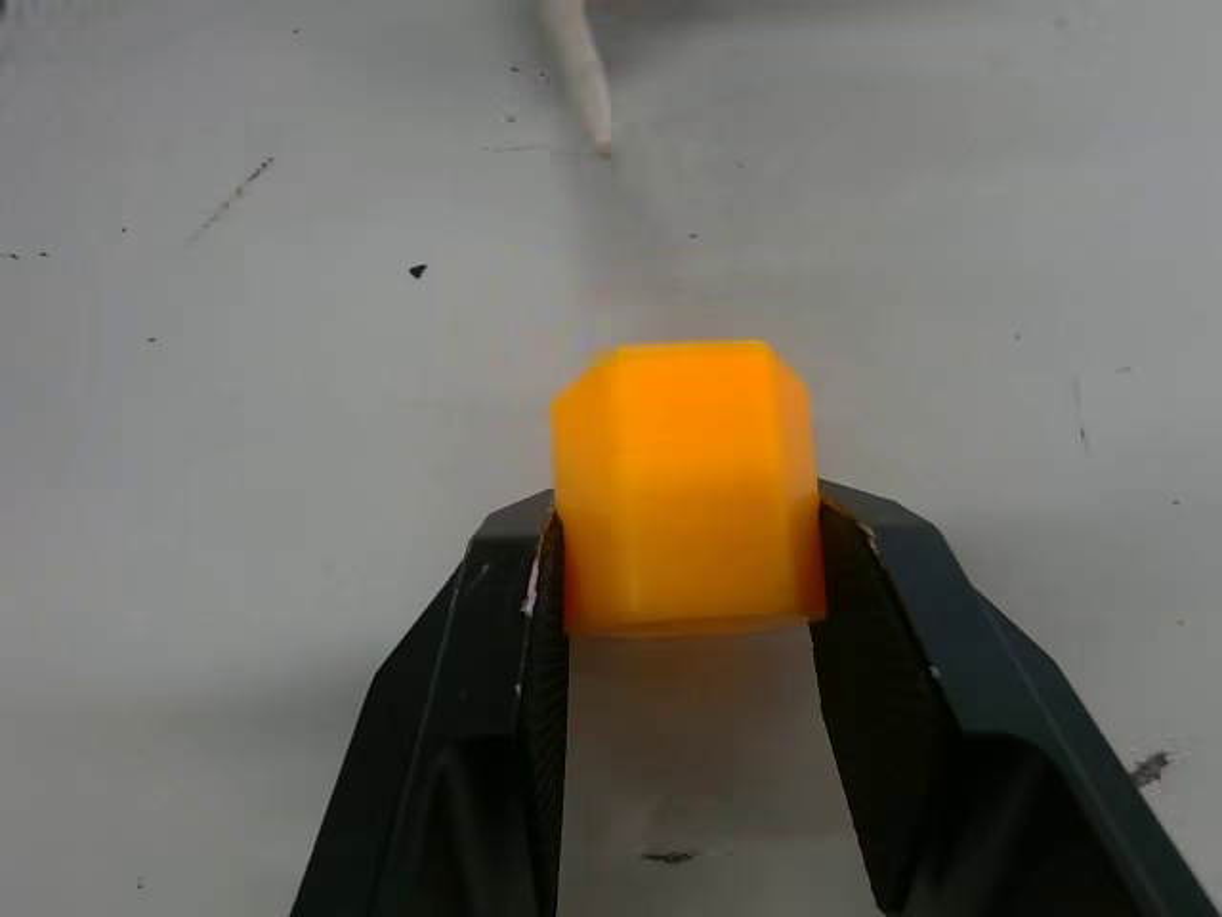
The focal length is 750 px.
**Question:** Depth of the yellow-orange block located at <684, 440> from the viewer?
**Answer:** 7.9 centimeters

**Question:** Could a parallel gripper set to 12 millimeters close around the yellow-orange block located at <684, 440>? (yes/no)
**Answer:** No

